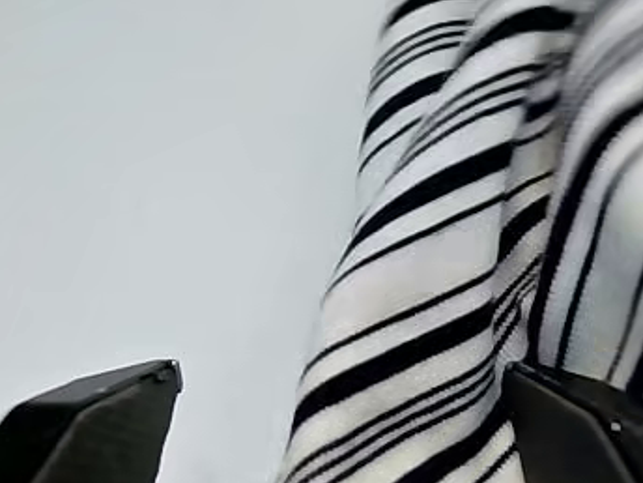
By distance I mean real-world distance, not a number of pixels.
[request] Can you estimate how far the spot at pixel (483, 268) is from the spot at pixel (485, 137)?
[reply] 29 millimetres
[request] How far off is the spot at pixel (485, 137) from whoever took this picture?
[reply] 113 millimetres
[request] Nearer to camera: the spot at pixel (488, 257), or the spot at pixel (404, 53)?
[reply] The spot at pixel (488, 257)
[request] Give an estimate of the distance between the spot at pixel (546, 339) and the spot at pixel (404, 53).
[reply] 89 millimetres
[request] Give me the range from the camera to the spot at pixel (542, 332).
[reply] 94 millimetres
